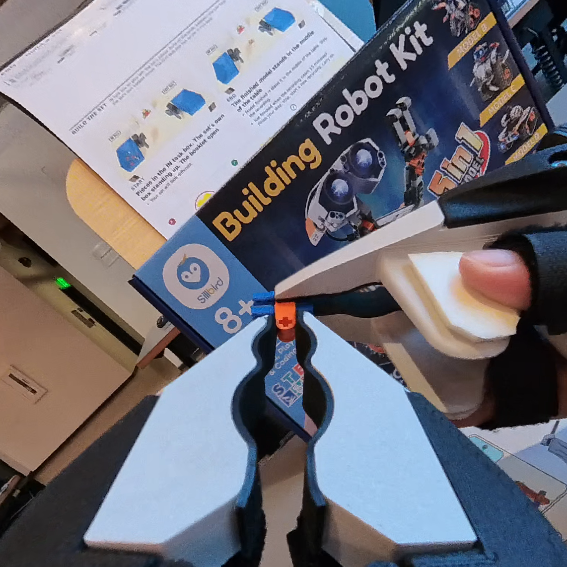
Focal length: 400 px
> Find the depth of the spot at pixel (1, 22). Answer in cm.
Its depth is about 402.2cm.
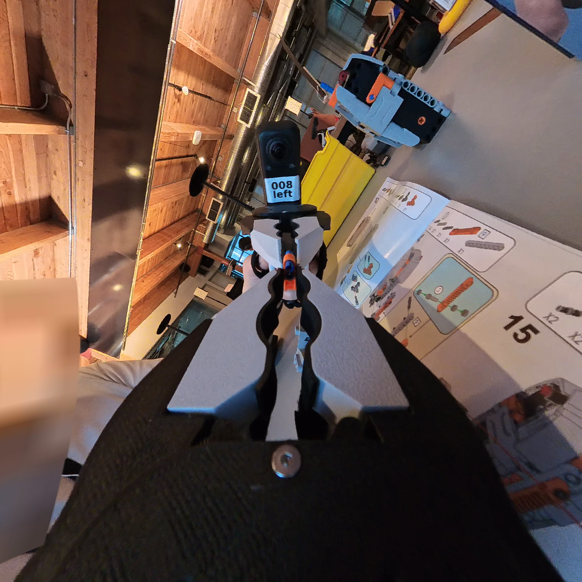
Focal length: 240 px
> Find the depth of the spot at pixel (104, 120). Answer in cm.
Its depth is about 246.8cm.
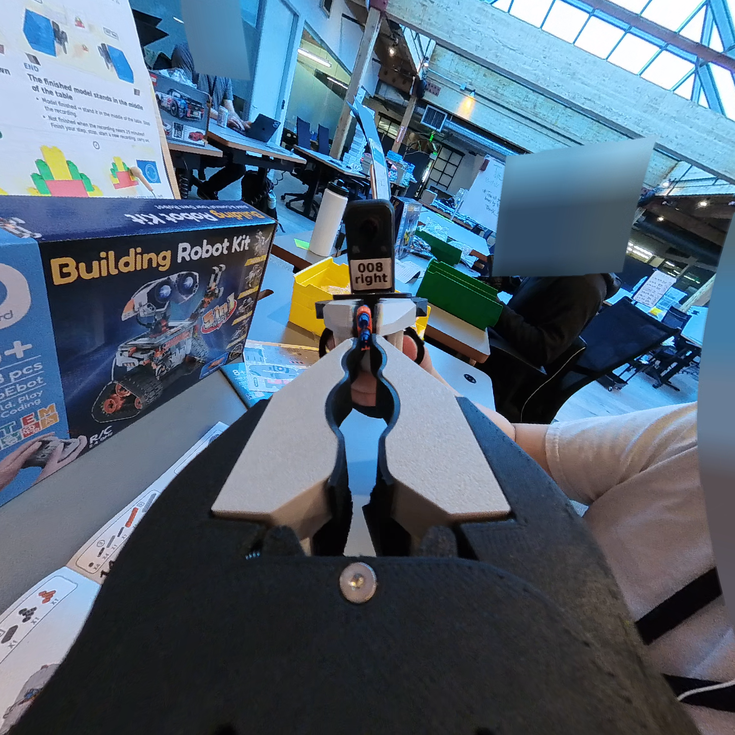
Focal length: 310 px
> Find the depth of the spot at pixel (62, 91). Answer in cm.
Its depth is about 27.7cm.
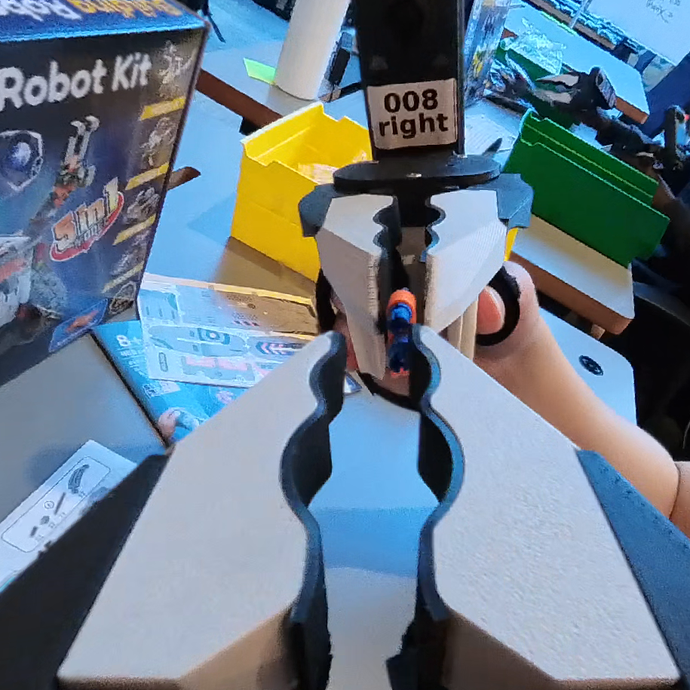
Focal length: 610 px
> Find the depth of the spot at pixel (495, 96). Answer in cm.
Its depth is about 153.7cm.
